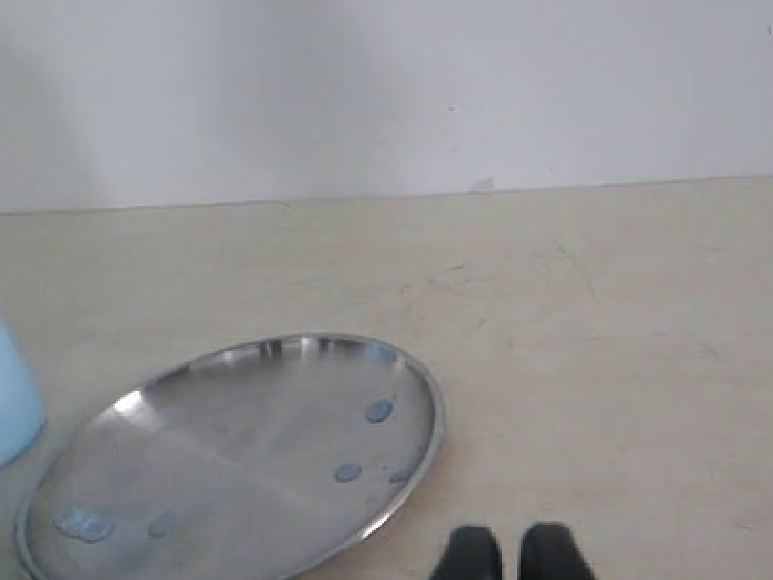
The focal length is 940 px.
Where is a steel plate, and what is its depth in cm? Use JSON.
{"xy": [266, 455], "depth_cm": 47.2}
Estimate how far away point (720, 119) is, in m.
0.646
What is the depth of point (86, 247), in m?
0.740
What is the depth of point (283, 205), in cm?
75.8
